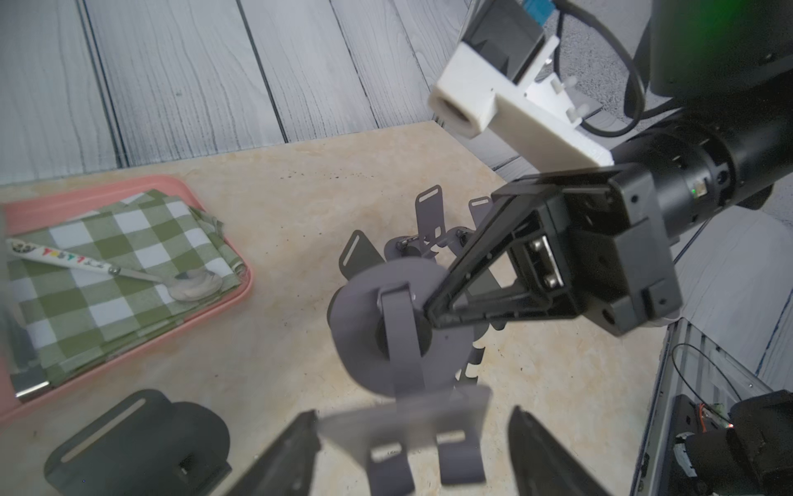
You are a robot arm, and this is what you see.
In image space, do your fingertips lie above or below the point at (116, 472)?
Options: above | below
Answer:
above
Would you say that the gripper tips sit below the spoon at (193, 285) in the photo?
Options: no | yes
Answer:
yes
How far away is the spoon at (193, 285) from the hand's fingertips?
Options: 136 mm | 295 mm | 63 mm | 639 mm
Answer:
295 mm
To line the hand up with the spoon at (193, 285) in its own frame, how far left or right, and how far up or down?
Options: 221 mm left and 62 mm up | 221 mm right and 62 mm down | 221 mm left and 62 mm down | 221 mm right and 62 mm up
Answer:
221 mm left and 62 mm down
